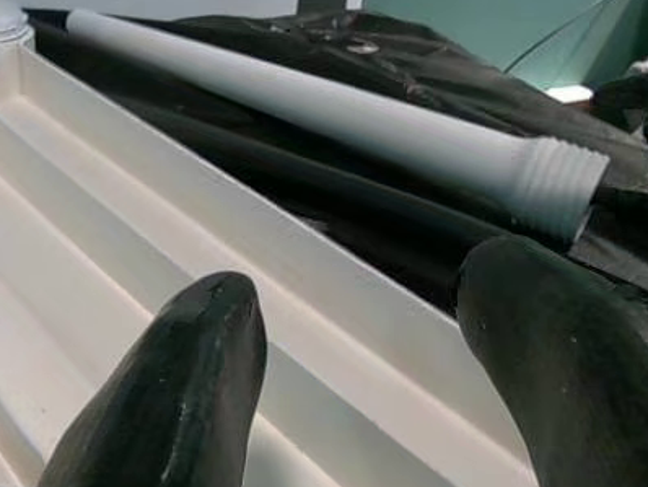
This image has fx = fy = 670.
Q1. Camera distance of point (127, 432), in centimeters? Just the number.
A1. 6.2

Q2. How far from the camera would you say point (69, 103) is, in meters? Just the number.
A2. 0.316

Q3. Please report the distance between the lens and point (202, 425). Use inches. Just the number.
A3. 2.5

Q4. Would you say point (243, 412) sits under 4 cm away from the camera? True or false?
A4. False

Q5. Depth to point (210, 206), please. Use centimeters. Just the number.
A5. 27.5

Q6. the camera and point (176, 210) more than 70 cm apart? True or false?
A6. False

